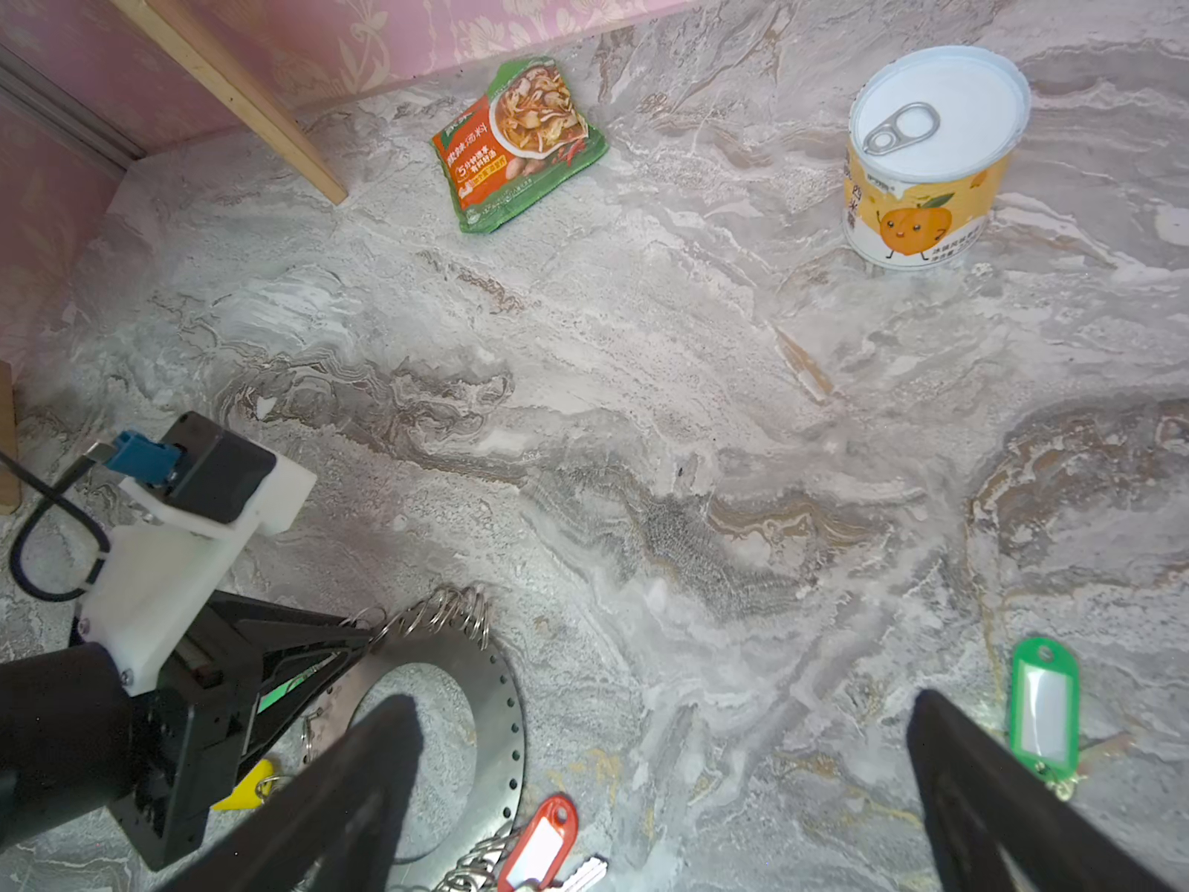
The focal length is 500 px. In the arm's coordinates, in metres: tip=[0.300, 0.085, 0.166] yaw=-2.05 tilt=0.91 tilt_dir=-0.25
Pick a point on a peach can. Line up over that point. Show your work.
Peach can: pixel (944, 106)
Spot straight below the gripper: (748, 688)
Offset right in the image ≈ 0.116 m
Offset up in the image ≈ 0.229 m
Image right, in the arm's axes = (cos(yaw), sin(yaw)) = (cos(-2.05), sin(-2.05)) = (-0.461, -0.887)
Image up, in the arm's axes = (-sin(yaw), cos(yaw)) = (0.887, -0.461)
Move = offset right × image right + offset up × image up = 0.116 × (-0.461, -0.887) + 0.229 × (0.887, -0.461) = (0.150, -0.208) m
New position = tip + move = (0.300, 0.085) + (0.150, -0.208) = (0.450, -0.123) m
Distance to move = √(0.150² + (-0.208)²) = 0.256 m
Lined up before moving (within 0.02 m)? 0.256 ≥ 0.02, so no
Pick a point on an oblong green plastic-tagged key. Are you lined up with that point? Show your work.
Oblong green plastic-tagged key: pixel (1042, 722)
Spot straight below the gripper: (748, 688)
Offset right in the image ≈ 0.114 m
Offset up in the image ≈ -0.012 m
Image right, in the arm's axes = (cos(yaw), sin(yaw)) = (cos(-2.05), sin(-2.05)) = (-0.461, -0.887)
Image up, in the arm's axes = (-sin(yaw), cos(yaw)) = (0.887, -0.461)
Move = offset right × image right + offset up × image up = 0.114 × (-0.461, -0.887) + (-0.012) × (0.887, -0.461) = (-0.063, -0.096) m
New position = tip + move = (0.300, 0.085) + (-0.063, -0.096) = (0.237, -0.011) m
Distance to move = √((-0.063)² + (-0.096)²) = 0.115 m
Lined up (within 0.02 m)? 0.115 ≥ 0.02, so no
